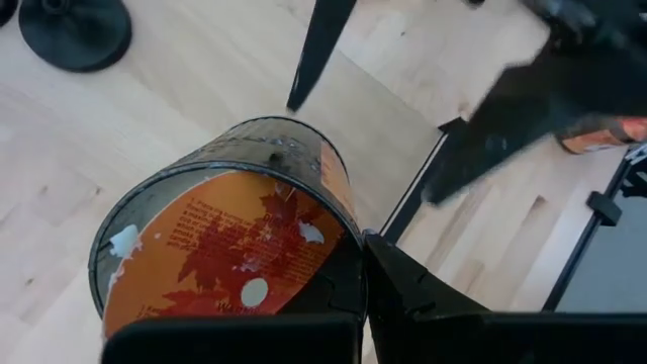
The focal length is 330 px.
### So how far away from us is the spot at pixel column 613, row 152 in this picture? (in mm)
497 mm or so.

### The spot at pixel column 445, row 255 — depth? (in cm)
That's 43.3 cm.

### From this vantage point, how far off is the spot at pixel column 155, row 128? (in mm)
I'd say 237 mm.

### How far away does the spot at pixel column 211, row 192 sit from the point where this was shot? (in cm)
Maybe 9.6 cm.

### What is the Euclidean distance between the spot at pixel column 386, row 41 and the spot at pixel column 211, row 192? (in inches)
Looks like 16.2 in.

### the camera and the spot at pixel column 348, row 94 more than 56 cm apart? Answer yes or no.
No

